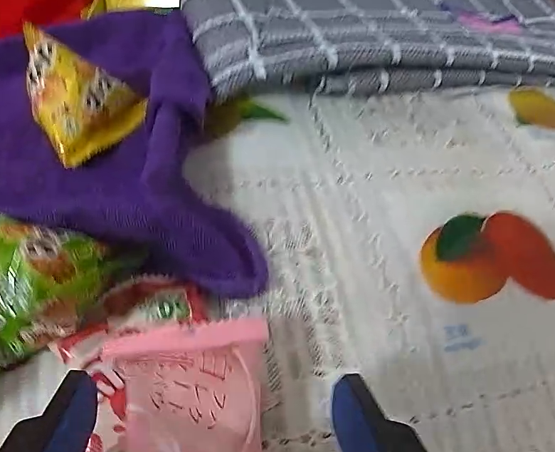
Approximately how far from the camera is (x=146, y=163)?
17.2cm

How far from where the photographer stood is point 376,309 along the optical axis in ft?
0.55

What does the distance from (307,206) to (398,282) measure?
2.16 inches

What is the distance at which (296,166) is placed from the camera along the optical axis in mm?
220

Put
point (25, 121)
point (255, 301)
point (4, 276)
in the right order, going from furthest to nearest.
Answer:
point (25, 121) → point (255, 301) → point (4, 276)

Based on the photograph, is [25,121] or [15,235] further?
[25,121]

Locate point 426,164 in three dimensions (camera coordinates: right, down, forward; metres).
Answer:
(0.080, -0.034, 0.225)

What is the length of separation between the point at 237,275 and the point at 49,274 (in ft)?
0.23

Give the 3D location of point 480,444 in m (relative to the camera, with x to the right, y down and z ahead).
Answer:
(0.076, 0.074, 0.131)

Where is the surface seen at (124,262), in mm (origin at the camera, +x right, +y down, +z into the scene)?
(-57, 13, 157)

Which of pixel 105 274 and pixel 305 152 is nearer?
pixel 105 274

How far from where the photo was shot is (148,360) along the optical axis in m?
0.12

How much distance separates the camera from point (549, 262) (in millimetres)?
184

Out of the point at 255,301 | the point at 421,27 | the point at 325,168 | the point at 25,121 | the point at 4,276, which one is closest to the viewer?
the point at 4,276

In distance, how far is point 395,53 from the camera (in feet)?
0.80

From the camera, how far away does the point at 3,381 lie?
0.14m

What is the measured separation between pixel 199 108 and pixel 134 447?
0.501 feet

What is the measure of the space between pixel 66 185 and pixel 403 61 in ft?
0.68

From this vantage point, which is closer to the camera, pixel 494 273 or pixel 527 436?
pixel 527 436

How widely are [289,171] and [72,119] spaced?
116 millimetres

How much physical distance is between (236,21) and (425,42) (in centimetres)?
12.0

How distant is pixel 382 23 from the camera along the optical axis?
267mm

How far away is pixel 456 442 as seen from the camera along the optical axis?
13.2cm
